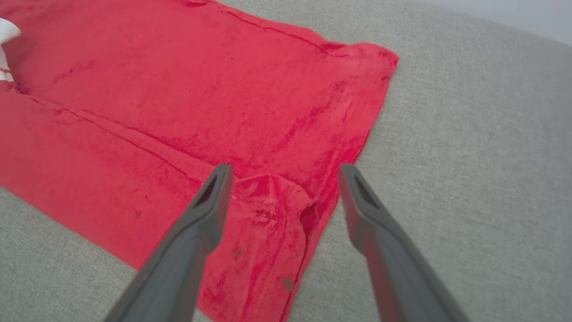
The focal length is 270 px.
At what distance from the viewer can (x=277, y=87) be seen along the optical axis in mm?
228

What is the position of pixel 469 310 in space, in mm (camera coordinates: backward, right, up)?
(-169, 117, -95)

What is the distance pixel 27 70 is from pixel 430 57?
1.261 feet

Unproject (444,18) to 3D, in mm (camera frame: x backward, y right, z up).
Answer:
(-285, 172, 155)

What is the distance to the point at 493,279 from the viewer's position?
17.6 cm

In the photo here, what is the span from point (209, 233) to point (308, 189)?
11.4 cm

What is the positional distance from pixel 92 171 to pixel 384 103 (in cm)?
24.0

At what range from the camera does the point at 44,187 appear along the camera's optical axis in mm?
195

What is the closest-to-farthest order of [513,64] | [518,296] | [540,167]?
1. [518,296]
2. [540,167]
3. [513,64]

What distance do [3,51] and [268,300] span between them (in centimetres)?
32.3

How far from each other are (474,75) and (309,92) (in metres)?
0.159

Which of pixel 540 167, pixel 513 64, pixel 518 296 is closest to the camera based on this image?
pixel 518 296

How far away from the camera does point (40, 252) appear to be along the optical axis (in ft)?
0.596

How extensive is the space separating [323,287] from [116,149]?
7.24 inches

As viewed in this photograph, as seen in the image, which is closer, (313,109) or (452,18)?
(313,109)

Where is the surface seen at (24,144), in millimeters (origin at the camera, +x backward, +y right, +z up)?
(-209, -217, 14)

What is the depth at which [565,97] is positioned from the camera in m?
0.242

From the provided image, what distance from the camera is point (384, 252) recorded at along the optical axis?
0.070 metres

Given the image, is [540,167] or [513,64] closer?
[540,167]

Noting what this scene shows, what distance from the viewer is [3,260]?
0.181 meters

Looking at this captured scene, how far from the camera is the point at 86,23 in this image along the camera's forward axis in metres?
0.260

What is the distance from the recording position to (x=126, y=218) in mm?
186
